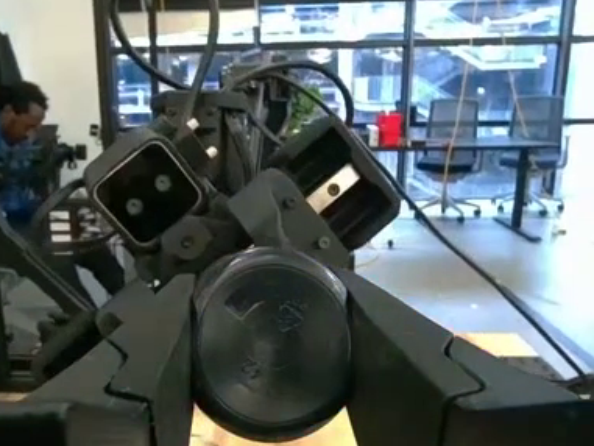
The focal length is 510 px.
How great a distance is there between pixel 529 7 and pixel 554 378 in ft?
14.913

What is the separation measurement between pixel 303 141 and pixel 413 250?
12.229 ft

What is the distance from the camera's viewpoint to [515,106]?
14.911ft

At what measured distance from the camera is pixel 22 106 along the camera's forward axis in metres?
1.981

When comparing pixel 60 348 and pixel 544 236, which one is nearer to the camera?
pixel 60 348

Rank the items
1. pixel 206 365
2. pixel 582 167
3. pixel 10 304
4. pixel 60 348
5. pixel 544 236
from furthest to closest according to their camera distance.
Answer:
1. pixel 582 167
2. pixel 544 236
3. pixel 10 304
4. pixel 60 348
5. pixel 206 365

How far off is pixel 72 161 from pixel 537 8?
4143 millimetres

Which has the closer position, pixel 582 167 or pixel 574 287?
pixel 574 287

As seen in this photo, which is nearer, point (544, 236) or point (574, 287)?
point (574, 287)

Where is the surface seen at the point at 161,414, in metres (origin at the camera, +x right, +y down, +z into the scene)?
(-0.018, 0.025, 0.066)

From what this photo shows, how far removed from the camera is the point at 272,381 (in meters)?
0.088

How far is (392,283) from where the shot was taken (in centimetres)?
324.6

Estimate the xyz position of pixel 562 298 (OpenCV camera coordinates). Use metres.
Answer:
(1.474, 0.424, 3.097)

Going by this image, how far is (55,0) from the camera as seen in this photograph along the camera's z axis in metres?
3.243

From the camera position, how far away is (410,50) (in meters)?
4.468

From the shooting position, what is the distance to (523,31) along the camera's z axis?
14.717 ft

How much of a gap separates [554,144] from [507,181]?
1.496 feet

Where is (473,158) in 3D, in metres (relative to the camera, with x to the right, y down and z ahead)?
(1.470, -0.554, 4.551)

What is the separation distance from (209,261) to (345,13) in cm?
456.9

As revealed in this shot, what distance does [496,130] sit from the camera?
4.624 metres

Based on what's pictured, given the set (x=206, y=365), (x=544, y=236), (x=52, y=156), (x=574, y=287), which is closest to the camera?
(x=206, y=365)

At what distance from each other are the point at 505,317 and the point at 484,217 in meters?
2.100

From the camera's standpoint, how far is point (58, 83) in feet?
10.972
